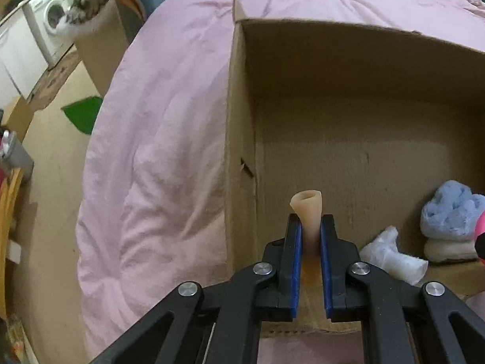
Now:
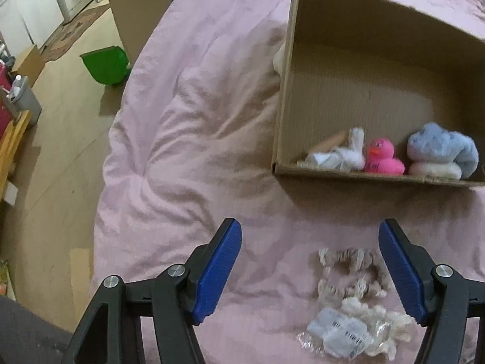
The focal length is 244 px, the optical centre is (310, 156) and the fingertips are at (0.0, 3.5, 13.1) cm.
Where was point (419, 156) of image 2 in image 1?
[437, 235]
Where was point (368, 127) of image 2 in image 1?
[370, 203]
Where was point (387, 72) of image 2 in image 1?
[387, 118]
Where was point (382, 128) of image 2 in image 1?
[388, 200]
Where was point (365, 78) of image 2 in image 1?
[358, 133]
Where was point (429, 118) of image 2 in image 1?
[444, 172]
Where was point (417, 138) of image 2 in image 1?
[433, 210]
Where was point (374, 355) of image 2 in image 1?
out of view
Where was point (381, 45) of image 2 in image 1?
[376, 85]
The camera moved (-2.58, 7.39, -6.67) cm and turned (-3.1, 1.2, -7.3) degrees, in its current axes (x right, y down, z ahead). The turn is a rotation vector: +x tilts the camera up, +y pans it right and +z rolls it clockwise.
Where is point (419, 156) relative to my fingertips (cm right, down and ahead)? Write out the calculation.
Same point in image 1: (437, 235)
Lens distortion: too large to triangulate
Estimated depth ≈ 26.1 cm
Right of the camera ≈ 12.6 cm
Down from the camera ≈ 0.0 cm
Offset = (right, down, depth) - fingertips = (12.6, 0.0, 26.1) - (0.0, 3.5, 13.1) = (12.6, -3.5, 13.0) cm
Would closing now pinch that exact spot? no
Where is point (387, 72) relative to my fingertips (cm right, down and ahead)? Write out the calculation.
Same point in image 1: (387, 118)
Lens distortion: too large to triangulate
Estimated depth ≈ 30.9 cm
Right of the camera ≈ 10.7 cm
Down from the camera ≈ -11.6 cm
Offset = (right, down, depth) - fingertips = (10.7, -11.6, 30.9) - (0.0, 3.5, 13.1) = (10.7, -15.1, 17.8) cm
Would closing now pinch that exact spot? no
